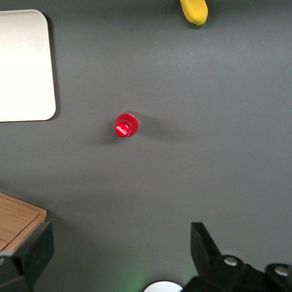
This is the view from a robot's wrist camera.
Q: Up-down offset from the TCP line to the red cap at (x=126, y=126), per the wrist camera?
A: Jog 5.3 cm up.
